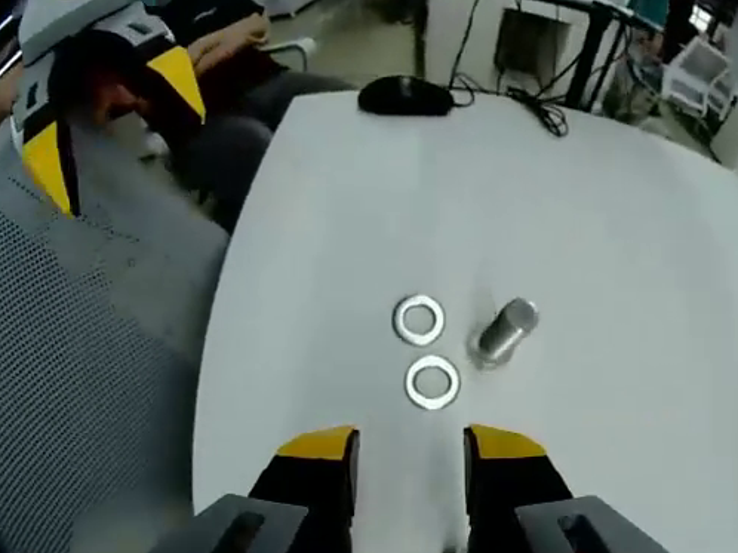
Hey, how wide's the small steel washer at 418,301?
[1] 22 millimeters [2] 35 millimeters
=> 2
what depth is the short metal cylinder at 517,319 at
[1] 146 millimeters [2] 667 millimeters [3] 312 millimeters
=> 1
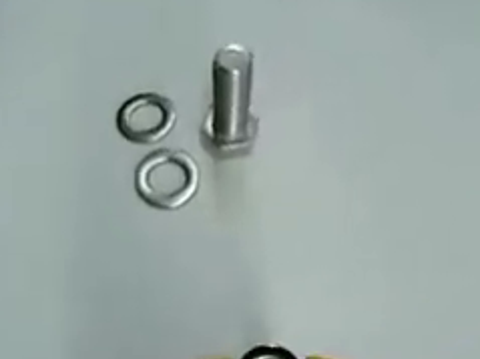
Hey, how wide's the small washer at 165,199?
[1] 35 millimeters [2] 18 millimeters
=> 1
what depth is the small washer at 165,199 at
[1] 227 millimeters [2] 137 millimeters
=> 1
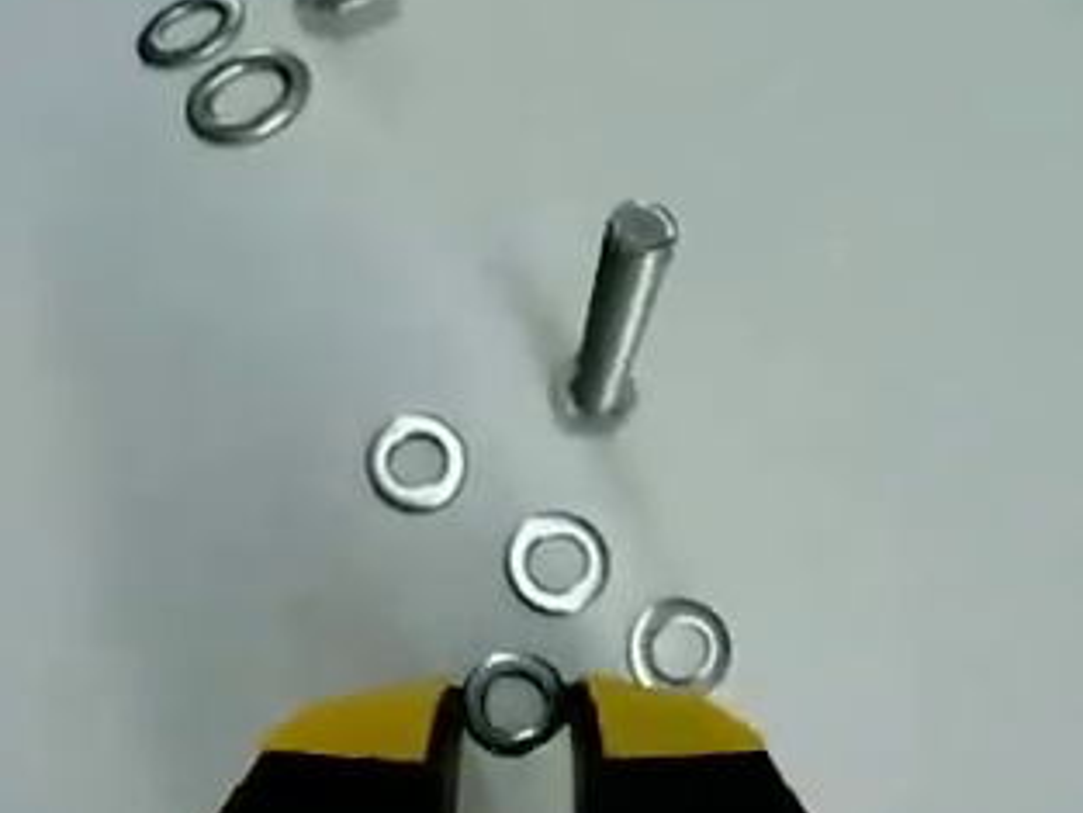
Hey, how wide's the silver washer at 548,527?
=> 19 millimeters
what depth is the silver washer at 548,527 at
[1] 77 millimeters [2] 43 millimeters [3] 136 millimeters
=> 3
